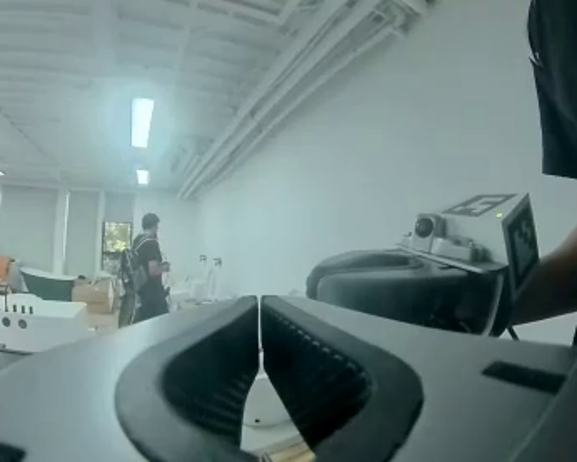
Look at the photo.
Operator: With the surface at x=235, y=97 as zero, what's the depth of the surface at x=119, y=286? Report lengths in centimetres.
Robot: 190 cm
Operator: Would you say the surface at x=381, y=117 or the surface at x=427, y=45 is farther from the camera?
Robot: the surface at x=381, y=117
Operator: Camera-to-surface at x=52, y=327 range? Report lengths in centimetres.
Robot: 195 cm
Operator: Could you estimate how far the surface at x=250, y=244 is from the camera? Report lengths in centimetres.
Robot: 306 cm
Operator: How far does the camera sit from the surface at x=297, y=197? Report lengths in centimetres.
Robot: 225 cm
